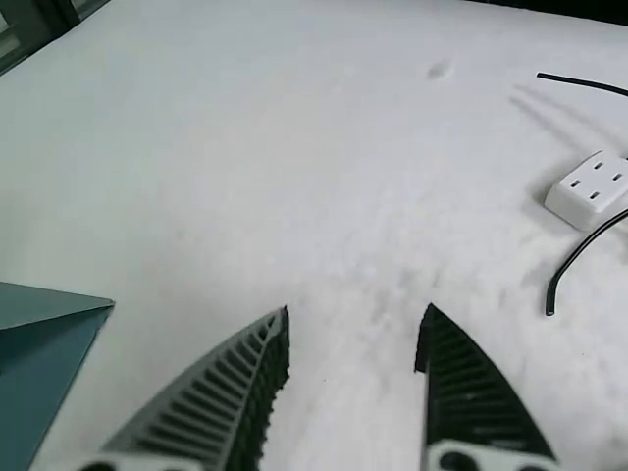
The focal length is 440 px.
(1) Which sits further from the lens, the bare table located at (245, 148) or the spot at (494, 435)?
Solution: The bare table located at (245, 148)
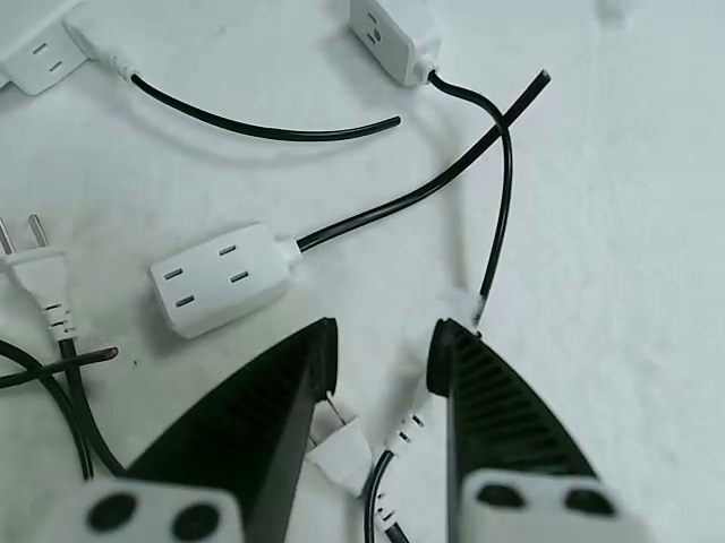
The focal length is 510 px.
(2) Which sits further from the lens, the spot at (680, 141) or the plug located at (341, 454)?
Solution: The spot at (680, 141)
